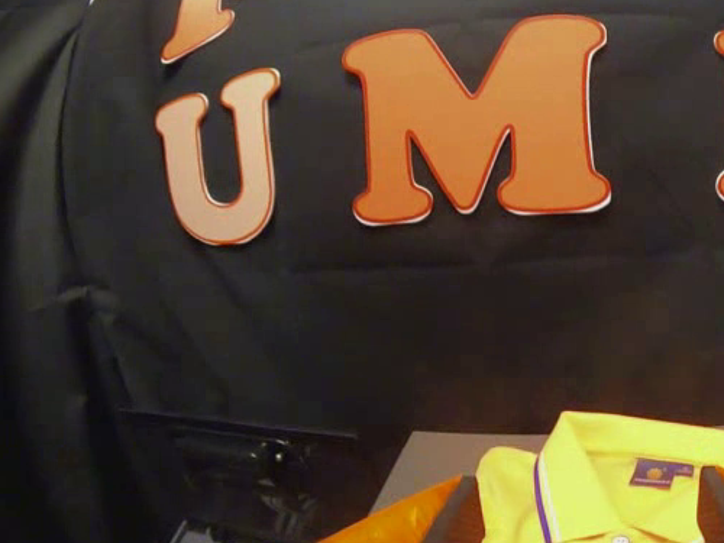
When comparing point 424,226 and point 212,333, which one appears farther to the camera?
point 212,333

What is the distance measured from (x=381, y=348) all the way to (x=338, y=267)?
16.5 cm

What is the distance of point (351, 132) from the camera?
2.295 feet

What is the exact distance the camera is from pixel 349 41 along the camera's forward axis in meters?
0.67

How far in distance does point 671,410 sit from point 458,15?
792 mm

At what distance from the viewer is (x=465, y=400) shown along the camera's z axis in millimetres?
750

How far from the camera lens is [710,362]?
0.57 m

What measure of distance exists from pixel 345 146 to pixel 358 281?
0.776 feet

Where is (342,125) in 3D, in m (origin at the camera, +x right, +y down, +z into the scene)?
(-0.047, -0.248, 0.703)

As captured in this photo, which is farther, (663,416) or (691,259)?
(663,416)

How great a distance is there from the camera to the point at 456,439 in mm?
377

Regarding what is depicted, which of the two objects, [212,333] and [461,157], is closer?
[461,157]

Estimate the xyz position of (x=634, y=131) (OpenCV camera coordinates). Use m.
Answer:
(0.345, -0.226, 0.534)

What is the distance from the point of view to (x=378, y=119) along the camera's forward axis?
2.215ft

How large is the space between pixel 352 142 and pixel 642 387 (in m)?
0.63

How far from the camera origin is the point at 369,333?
0.78 metres

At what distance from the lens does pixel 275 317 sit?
0.86 meters
